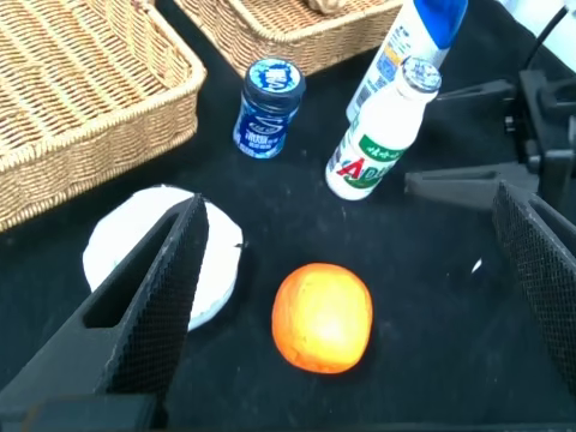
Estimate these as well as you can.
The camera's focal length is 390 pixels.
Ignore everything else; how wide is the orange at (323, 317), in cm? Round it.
In reality, the orange at (323, 317) is 7 centimetres wide.
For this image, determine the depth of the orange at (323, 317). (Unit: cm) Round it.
Looking through the camera, the orange at (323, 317) is about 25 centimetres away.
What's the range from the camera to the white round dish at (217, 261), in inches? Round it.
The z-distance from the camera to the white round dish at (217, 261) is 11 inches.
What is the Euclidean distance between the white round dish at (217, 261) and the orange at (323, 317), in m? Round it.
The distance of the white round dish at (217, 261) from the orange at (323, 317) is about 0.09 metres.
